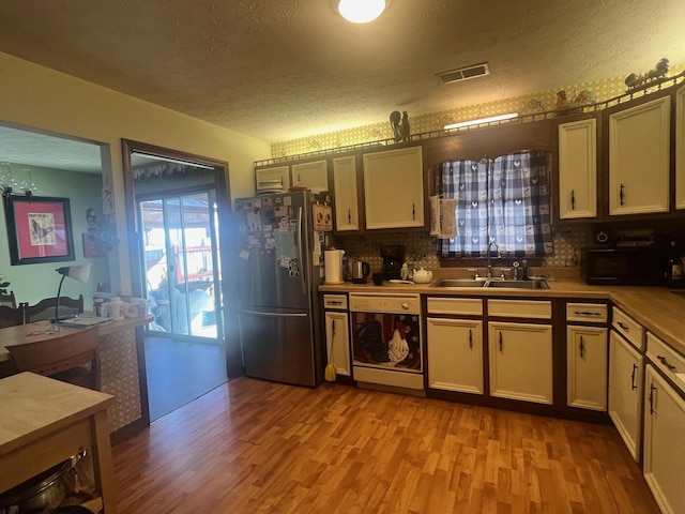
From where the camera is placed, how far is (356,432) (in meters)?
2.43

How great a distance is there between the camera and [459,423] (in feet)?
8.14

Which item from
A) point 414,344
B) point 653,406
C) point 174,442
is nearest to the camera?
point 653,406

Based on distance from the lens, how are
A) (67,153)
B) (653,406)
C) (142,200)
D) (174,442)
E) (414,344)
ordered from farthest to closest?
(142,200) > (67,153) > (414,344) > (174,442) > (653,406)

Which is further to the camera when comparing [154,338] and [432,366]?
[154,338]

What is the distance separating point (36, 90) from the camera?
208 centimetres

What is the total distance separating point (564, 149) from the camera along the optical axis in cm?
257

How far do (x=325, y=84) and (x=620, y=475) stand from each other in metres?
2.99

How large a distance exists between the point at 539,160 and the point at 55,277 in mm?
5691

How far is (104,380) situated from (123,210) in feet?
3.89

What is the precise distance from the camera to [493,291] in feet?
8.36

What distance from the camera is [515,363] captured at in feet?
8.38

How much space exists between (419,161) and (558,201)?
1.12 metres

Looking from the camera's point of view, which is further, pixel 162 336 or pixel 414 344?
pixel 162 336

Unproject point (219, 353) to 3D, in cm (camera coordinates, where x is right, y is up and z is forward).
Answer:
(-149, -118, 427)

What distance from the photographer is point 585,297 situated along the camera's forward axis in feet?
7.55

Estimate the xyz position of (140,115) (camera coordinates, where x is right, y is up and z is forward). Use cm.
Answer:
(-154, 108, 267)

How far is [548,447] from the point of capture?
7.07 ft

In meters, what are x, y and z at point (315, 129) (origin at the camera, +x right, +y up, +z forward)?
(-0.28, 1.32, 3.62)

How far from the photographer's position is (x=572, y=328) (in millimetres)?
2355

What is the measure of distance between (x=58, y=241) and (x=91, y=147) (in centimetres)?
174

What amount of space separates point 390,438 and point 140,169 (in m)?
4.66

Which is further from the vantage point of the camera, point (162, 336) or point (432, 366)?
point (162, 336)
